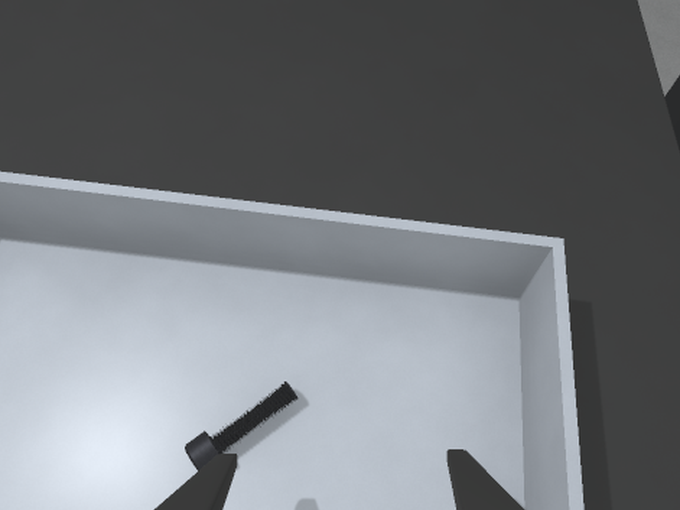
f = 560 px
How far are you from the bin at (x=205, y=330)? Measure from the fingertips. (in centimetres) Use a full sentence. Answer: From the end effector fingertips to the bin at (x=205, y=330) it is 10.6 cm.
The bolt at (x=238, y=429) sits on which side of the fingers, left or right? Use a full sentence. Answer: To reach the bolt at (x=238, y=429), the hand has to go left.
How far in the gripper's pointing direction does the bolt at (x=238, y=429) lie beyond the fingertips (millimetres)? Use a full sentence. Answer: The remaining forward travel before the fingers are even with the bolt at (x=238, y=429) is 41 mm.
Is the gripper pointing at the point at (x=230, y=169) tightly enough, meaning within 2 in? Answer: No
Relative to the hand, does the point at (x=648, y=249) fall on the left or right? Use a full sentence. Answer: Relative to the end effector, the point at (x=648, y=249) falls on the right.
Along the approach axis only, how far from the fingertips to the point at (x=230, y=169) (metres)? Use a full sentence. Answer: Moving straight along its axis, the tool tip reaches the level of the point at (x=230, y=169) after 0.148 m.
